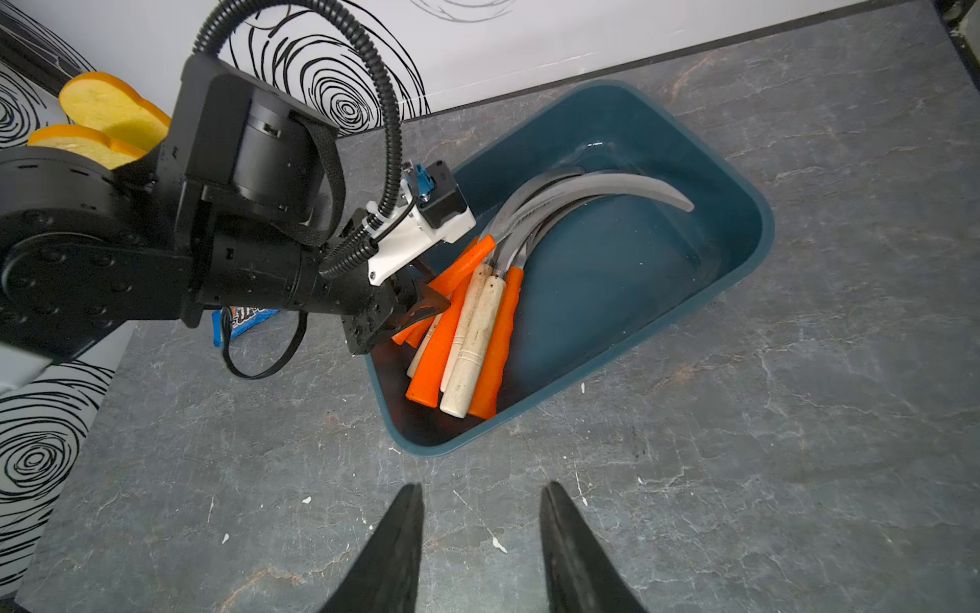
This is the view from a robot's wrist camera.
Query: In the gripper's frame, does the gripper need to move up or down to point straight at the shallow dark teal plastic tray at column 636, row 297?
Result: down
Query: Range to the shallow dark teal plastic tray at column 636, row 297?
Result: approx. 0.332 m
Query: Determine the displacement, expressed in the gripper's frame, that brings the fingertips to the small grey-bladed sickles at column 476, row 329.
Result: 0.007 m left, 0.070 m down, 0.208 m forward
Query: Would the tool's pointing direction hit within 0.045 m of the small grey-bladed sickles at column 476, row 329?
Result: no
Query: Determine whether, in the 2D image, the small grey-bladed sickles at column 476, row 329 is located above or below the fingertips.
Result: above
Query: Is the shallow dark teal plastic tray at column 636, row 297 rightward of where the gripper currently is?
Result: yes
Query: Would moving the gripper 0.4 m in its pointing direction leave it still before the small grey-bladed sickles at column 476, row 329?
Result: no
